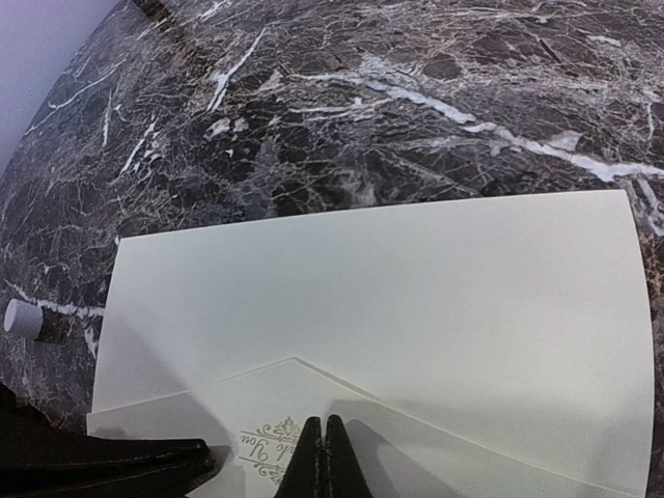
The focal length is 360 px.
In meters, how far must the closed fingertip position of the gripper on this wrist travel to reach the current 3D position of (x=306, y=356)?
0.024

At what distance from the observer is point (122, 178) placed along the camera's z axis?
19.3 centimetres

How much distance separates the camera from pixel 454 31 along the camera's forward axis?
0.440ft

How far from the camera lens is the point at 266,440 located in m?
0.103

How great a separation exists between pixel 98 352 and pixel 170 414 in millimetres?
63

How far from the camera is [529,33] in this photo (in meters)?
0.119

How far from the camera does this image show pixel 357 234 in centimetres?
11.7

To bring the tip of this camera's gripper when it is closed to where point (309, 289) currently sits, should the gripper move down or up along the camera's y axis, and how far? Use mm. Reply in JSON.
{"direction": "up", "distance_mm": 39}

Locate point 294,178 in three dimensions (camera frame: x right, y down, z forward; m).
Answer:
(-0.011, -0.028, 0.137)

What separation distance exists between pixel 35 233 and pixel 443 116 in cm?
31.2

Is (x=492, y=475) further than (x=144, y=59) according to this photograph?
No

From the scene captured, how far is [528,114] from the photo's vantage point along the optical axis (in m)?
0.108

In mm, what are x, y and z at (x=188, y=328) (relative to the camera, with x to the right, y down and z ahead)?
(-53, 31, 131)

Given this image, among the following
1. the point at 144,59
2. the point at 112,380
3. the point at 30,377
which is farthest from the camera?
the point at 144,59

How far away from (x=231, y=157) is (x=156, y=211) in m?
0.049

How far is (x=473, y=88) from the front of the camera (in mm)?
120

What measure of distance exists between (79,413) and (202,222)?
0.407 feet

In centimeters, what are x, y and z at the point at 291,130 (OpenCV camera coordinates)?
(-1.4, -5.2, 14.8)

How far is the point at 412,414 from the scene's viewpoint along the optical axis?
90 millimetres

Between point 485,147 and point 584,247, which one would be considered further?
point 485,147

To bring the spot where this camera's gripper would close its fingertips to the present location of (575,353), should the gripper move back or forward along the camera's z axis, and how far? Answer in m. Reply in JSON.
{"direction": "back", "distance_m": 0.017}

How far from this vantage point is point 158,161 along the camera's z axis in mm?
182

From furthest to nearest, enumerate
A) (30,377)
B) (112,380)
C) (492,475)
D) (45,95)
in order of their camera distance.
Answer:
(45,95)
(30,377)
(112,380)
(492,475)

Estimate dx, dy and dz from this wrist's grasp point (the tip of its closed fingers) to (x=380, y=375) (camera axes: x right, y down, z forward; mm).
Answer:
(16, -16, 4)

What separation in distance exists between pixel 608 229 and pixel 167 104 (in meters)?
0.240

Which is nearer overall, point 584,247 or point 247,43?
point 584,247

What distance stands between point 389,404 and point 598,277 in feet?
0.233
